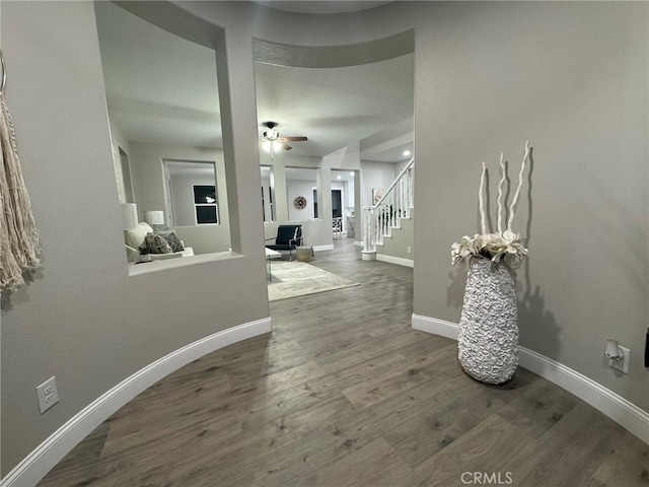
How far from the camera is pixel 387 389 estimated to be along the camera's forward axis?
5.20ft

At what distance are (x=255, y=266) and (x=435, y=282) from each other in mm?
1511

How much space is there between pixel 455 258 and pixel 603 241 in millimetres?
666

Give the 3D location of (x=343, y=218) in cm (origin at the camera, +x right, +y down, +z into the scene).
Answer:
(83, -110, 1168)

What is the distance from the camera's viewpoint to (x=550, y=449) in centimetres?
115

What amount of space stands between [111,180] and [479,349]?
2.29 meters

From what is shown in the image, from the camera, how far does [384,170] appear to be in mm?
8445

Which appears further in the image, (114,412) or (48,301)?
(114,412)

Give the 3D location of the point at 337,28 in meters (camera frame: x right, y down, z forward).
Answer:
(0.10, -1.76, 2.16)

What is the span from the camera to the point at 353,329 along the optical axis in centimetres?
240

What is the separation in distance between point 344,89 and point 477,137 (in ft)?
6.73

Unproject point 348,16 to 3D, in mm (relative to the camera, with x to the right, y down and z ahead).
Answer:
(194, -1845, 2139)

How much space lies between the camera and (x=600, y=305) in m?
1.34

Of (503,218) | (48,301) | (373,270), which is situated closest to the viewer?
(48,301)

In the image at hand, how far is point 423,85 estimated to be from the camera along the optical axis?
2051 millimetres

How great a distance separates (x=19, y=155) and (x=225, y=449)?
1.54m

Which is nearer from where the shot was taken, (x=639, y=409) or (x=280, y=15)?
(x=639, y=409)

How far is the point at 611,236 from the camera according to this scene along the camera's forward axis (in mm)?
1276

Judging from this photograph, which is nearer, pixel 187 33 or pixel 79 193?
pixel 79 193

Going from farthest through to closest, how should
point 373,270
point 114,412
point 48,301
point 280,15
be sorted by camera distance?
point 373,270
point 280,15
point 114,412
point 48,301

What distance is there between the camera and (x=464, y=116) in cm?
188

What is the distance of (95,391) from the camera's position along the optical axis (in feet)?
4.48

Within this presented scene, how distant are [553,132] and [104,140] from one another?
2.45 metres
